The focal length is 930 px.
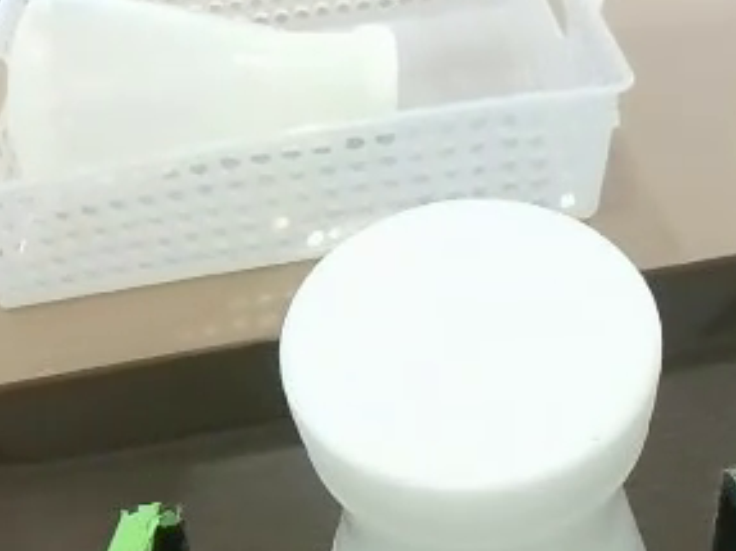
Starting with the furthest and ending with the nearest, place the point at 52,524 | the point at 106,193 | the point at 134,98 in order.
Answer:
the point at 134,98 > the point at 106,193 > the point at 52,524

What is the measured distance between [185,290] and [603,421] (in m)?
0.303

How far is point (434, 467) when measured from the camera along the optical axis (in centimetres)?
11.1

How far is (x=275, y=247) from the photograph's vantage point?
0.390m

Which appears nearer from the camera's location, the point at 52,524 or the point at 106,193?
the point at 52,524

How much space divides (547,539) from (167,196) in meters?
0.269

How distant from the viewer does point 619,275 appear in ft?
0.420

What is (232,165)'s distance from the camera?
13.71 inches

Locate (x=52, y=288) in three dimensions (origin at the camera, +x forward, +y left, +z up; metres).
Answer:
(0.394, 0.139, -0.005)

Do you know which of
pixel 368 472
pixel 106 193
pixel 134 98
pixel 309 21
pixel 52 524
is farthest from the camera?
pixel 309 21

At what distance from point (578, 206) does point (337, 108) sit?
0.379 ft

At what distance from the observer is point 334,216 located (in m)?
0.377

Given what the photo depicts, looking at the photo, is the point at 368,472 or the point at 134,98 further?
the point at 134,98

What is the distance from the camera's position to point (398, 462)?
0.112 m

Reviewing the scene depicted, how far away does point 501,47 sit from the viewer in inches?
19.66

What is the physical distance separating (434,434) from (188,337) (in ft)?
0.903

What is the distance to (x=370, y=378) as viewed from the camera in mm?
122

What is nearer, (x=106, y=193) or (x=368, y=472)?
(x=368, y=472)

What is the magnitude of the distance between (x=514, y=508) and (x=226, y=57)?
331mm

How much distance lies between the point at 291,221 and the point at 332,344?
25.4cm

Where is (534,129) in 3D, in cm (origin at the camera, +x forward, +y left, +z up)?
(34.3, -6.2, 5.5)

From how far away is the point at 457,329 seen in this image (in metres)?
0.126

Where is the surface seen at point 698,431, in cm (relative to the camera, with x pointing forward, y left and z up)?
(30.8, -11.5, -5.5)
